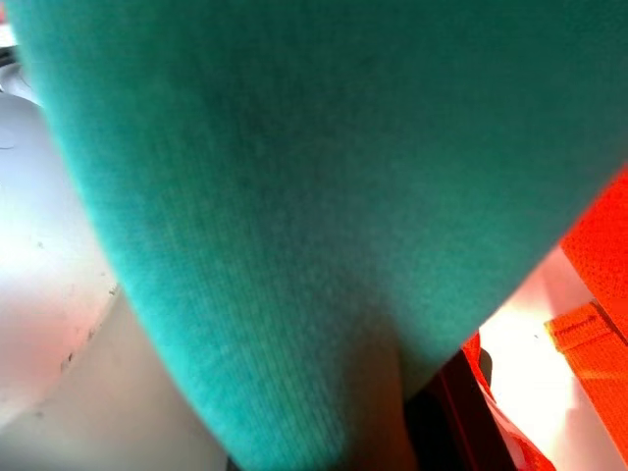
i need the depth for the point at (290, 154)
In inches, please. roughly 2.2 in
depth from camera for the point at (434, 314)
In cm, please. roughly 6.1 cm
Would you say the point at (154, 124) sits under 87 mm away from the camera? yes
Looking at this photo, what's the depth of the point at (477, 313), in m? roughly 0.063 m
